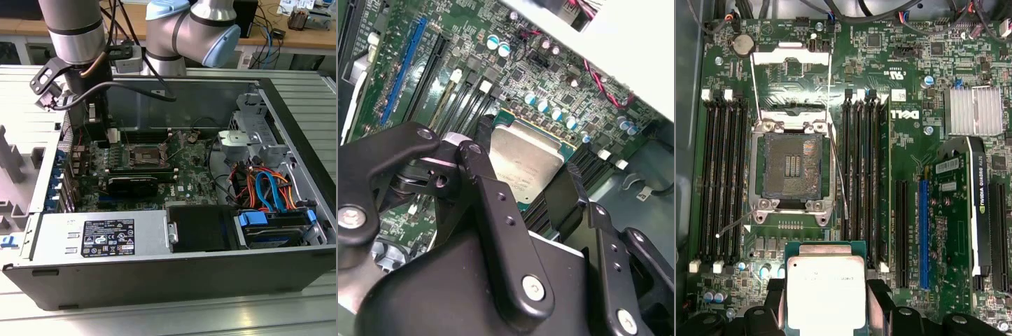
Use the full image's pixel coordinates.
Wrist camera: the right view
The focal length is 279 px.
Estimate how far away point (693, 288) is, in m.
0.24
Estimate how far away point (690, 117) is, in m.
0.25
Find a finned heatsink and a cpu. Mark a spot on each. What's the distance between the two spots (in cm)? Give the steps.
Finned heatsink: at (973, 110), depth ≈ 23.7 cm
Cpu: at (823, 288), depth ≈ 14.0 cm
Difference in the image plane ≈ 17.7 cm
Depth difference = 23.7 − 14.0 = 9.7 cm
Straight-line distance = √(difference in the image plane² + depth difference²) = √(17.7² + 9.7²) = 20.2 cm
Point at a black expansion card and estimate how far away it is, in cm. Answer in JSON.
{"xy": [973, 203], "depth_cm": 17.2}
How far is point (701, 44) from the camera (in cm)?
26.2
